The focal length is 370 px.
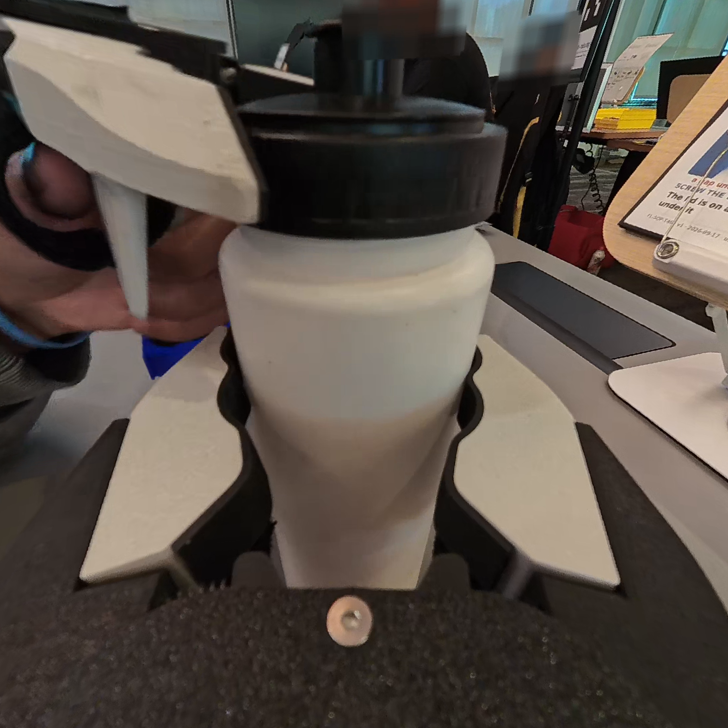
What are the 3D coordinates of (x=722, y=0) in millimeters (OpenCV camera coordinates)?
(4488, -4573, 4796)

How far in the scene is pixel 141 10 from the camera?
11.887 ft

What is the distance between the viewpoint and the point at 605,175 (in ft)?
12.893

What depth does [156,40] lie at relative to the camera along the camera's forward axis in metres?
0.115

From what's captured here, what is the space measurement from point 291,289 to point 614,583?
0.243 ft

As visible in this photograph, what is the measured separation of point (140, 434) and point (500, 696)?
3.06 inches

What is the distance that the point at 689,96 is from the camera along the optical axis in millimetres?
1975

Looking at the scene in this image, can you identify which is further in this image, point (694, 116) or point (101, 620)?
point (694, 116)

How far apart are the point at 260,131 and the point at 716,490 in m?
0.345

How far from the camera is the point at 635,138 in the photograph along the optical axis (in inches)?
85.93

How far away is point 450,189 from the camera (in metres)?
0.068

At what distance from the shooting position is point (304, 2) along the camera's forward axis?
2.924 metres

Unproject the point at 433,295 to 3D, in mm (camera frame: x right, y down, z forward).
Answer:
(14, -14, 76)

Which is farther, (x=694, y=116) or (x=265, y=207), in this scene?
(x=694, y=116)

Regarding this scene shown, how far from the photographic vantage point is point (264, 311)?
3.13 inches

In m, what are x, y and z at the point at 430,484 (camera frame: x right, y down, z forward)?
(0.021, 0.038, 0.119)

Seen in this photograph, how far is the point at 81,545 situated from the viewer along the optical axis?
0.060m

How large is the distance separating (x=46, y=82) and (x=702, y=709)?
0.131 m

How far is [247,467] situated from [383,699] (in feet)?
0.145

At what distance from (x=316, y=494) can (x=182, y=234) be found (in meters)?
0.106

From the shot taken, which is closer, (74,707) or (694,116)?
(74,707)
